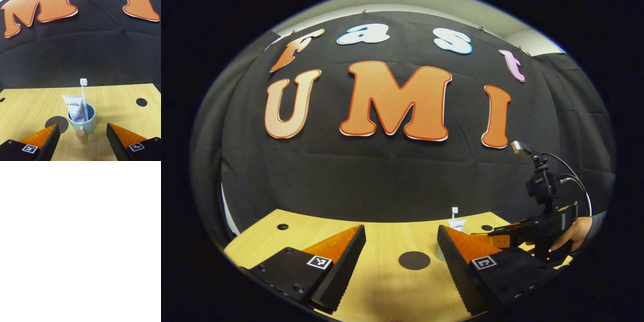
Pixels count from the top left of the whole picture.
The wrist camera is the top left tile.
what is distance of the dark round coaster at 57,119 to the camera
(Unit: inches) 13.6 inches.
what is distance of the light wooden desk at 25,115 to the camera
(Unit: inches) 14.6 inches.
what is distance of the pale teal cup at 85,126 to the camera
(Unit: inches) 8.7 inches.
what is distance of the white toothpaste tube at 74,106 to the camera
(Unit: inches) 7.8 inches.
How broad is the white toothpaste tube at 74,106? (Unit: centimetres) 3.5 centimetres.
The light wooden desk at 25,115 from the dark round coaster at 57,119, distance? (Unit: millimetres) 179 millimetres.
